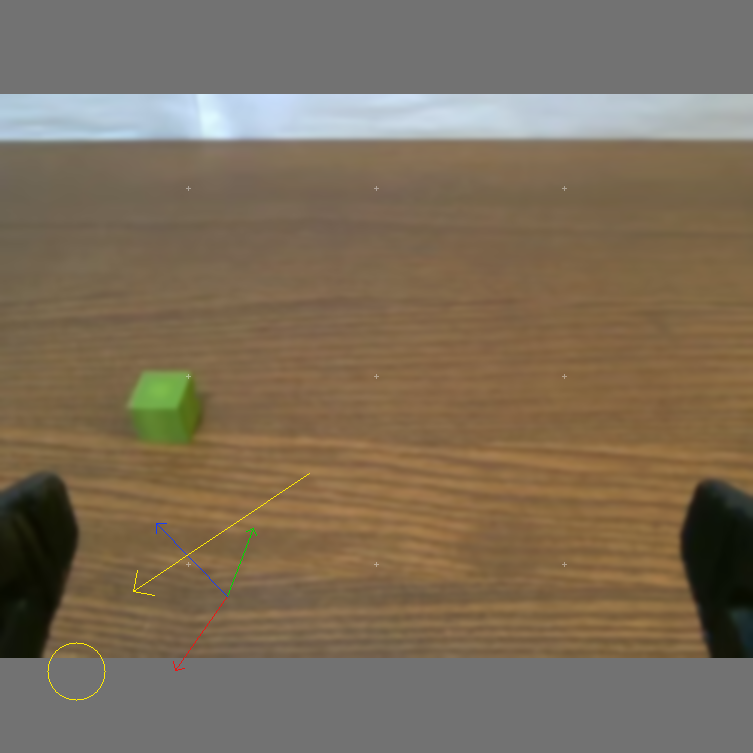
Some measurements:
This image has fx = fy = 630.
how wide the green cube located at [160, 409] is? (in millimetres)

35

